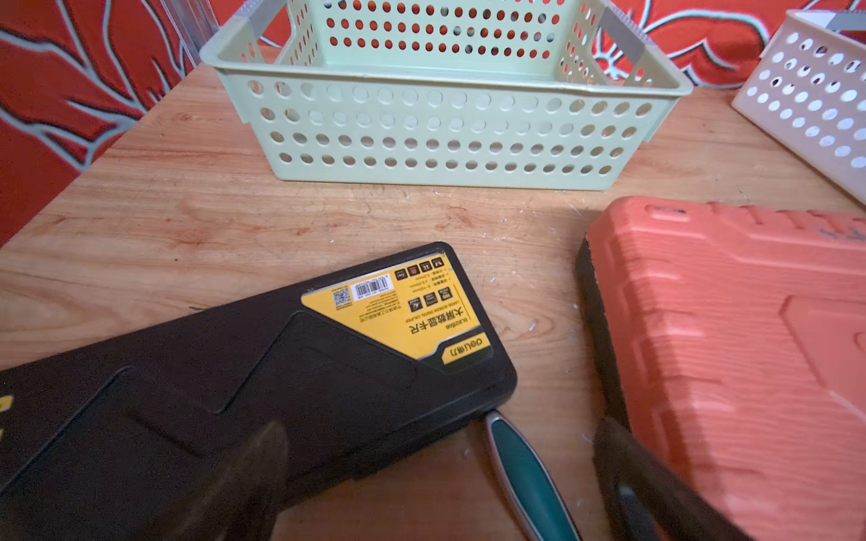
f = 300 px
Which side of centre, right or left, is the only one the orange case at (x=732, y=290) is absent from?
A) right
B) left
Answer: B)
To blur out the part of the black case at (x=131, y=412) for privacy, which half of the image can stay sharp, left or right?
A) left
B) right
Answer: B)
